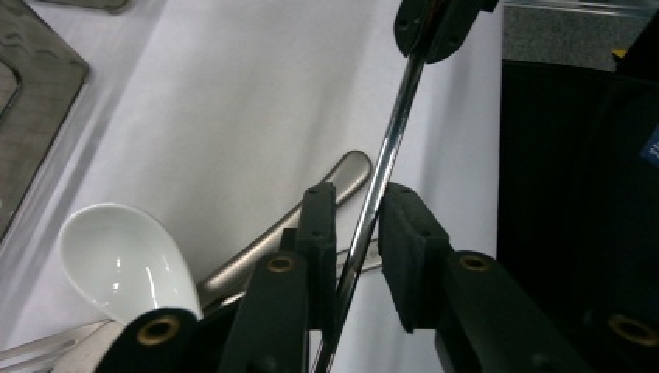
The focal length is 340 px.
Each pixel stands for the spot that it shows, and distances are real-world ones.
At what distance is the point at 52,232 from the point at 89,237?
0.064 m

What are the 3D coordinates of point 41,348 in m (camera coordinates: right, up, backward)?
(-0.132, -0.074, -0.154)

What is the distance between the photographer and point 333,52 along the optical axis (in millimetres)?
203

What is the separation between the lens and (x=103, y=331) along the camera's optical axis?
153mm

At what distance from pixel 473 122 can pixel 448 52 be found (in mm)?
87

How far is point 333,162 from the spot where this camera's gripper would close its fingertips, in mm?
69

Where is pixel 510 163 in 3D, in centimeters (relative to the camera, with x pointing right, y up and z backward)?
(13.0, 1.6, -24.1)

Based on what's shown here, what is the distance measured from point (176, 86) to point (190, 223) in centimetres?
8.5

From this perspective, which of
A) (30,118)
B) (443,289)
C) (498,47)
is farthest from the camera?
(498,47)

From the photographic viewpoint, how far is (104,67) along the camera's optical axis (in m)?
0.206

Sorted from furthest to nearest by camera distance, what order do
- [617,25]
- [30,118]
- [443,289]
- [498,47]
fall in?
[617,25]
[498,47]
[30,118]
[443,289]

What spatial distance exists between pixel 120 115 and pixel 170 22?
2.79 inches

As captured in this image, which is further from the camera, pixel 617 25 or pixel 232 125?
pixel 617 25

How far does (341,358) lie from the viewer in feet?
0.485

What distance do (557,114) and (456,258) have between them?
0.244 m

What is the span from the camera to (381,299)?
155 mm

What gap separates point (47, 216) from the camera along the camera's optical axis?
0.175 meters

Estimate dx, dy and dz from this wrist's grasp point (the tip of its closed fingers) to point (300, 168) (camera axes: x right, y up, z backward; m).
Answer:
(-0.025, 0.017, -0.065)

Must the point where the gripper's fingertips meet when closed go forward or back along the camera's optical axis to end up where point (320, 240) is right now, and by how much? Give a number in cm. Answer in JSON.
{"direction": "back", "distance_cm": 3.7}

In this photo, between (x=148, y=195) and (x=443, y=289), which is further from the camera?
(x=148, y=195)

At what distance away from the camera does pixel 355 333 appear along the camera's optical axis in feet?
0.495

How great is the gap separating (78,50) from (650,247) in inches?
13.76

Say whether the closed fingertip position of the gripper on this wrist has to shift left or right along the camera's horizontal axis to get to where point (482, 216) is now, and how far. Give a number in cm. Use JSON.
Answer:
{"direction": "right", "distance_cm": 6.6}

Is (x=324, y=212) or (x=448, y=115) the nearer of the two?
(x=324, y=212)

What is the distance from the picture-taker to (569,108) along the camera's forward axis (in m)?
0.256

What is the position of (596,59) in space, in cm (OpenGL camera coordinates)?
(73.9, 35.2, -92.7)

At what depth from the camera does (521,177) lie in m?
0.236
